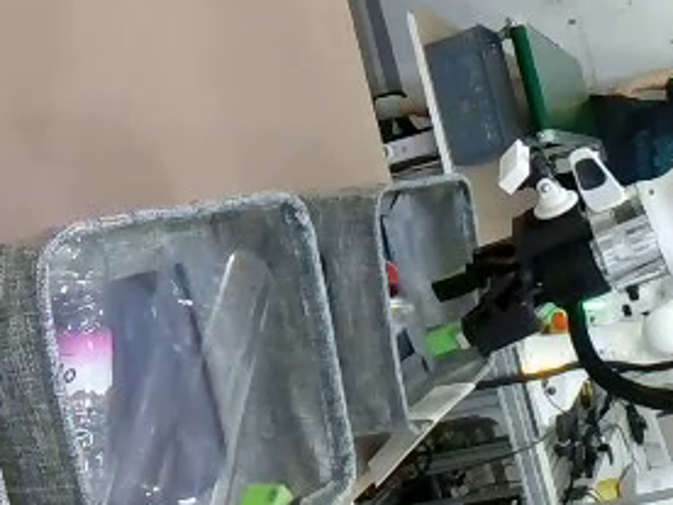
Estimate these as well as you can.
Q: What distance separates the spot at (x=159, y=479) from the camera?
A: 645 millimeters.
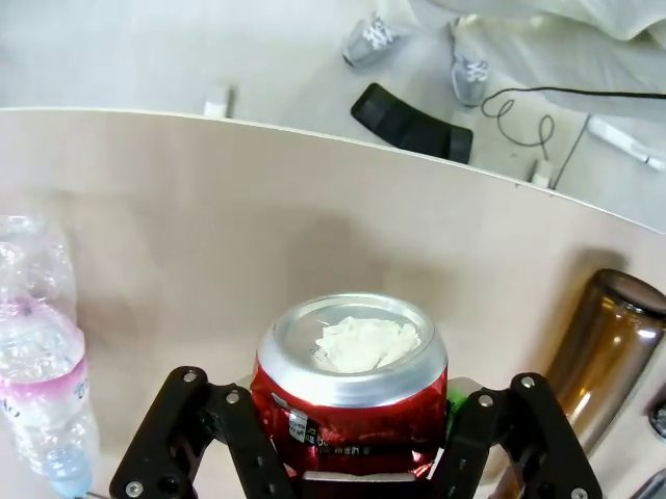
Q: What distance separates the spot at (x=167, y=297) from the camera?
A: 152 millimeters.
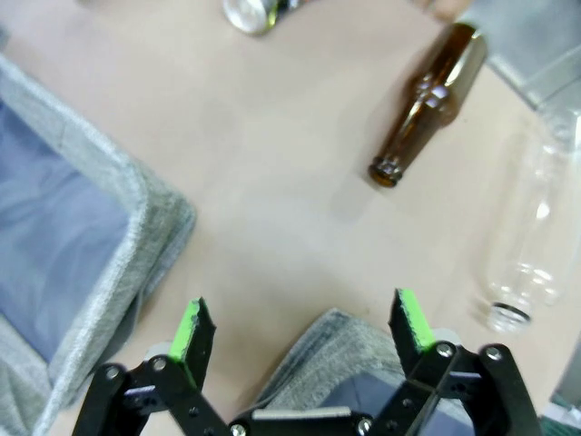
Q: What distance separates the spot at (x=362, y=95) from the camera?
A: 273 millimeters.
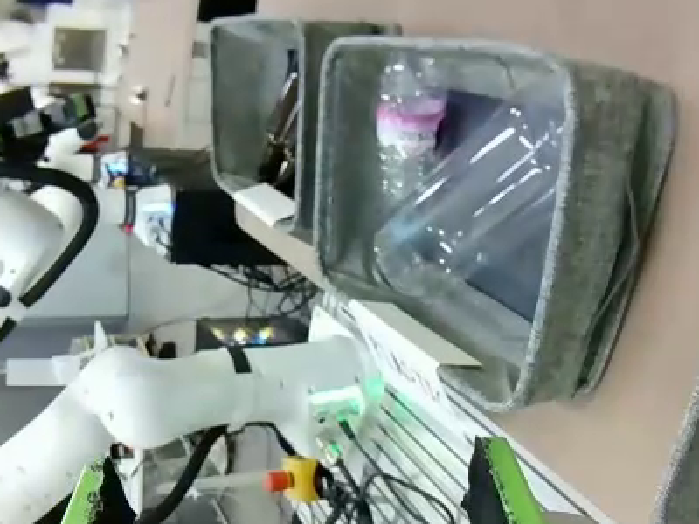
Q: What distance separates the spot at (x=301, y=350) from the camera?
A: 924 millimeters.
